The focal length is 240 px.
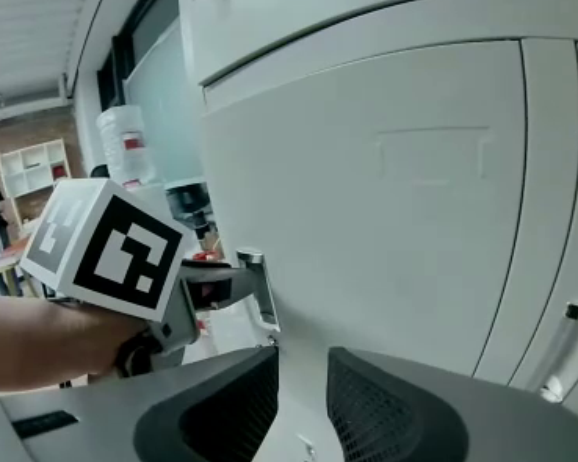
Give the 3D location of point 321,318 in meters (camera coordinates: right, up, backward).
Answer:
(0.032, -0.086, -0.221)

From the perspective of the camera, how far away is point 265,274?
24.5 cm

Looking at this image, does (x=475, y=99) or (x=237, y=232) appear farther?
(x=237, y=232)

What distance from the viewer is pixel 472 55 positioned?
85 millimetres

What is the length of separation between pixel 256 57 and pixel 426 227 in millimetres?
182

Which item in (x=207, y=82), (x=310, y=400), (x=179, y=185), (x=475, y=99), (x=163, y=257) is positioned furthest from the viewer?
(x=179, y=185)

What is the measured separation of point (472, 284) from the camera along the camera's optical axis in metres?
0.126

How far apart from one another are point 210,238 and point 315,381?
1.050 metres

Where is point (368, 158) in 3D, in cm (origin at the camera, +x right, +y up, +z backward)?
(5.1, 4.7, -14.2)

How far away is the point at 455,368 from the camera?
152mm

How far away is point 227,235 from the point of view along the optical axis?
0.872 ft

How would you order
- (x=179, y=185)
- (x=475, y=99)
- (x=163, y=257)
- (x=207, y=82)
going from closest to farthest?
(x=475, y=99)
(x=163, y=257)
(x=207, y=82)
(x=179, y=185)

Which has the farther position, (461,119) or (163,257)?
(163,257)

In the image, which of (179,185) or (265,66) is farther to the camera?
(179,185)

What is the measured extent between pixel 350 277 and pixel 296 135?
0.119m

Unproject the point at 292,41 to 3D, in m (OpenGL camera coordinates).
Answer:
(0.000, 0.136, -0.143)

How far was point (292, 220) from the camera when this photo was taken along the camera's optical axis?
200 millimetres

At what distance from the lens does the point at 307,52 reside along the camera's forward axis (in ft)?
0.457

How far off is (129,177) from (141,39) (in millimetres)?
1729

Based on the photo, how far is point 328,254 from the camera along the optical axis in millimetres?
189

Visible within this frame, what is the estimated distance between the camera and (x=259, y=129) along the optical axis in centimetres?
18.7

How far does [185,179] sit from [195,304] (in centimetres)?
174.3

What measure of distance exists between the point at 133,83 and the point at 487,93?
2837 millimetres
